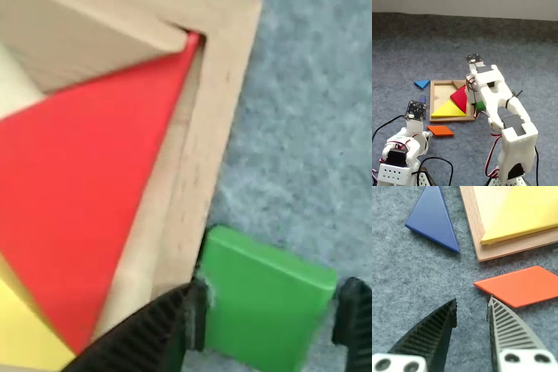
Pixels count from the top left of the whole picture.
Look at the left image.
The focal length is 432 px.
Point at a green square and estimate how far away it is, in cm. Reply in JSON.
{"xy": [264, 313], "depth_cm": 11.5}
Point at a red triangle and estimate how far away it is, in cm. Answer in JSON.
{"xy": [68, 198], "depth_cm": 10.3}
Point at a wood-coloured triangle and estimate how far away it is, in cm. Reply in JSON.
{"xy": [59, 26], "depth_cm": 8.7}
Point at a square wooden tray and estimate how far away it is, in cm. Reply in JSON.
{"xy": [223, 103], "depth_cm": 9.3}
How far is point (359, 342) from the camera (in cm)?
9.4
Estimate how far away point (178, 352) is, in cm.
10.5
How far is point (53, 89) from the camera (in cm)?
9.6
